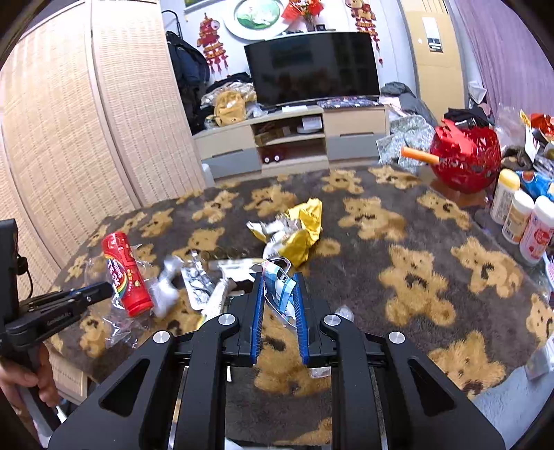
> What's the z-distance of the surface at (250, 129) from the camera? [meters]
1.412 m.
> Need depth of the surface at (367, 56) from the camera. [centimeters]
125.2 cm.
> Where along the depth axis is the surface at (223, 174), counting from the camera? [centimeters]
161.2 cm.
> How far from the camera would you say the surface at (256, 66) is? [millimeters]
1400 mm.
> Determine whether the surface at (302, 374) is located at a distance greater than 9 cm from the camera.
Yes.
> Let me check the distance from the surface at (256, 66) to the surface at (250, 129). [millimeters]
645 mm.
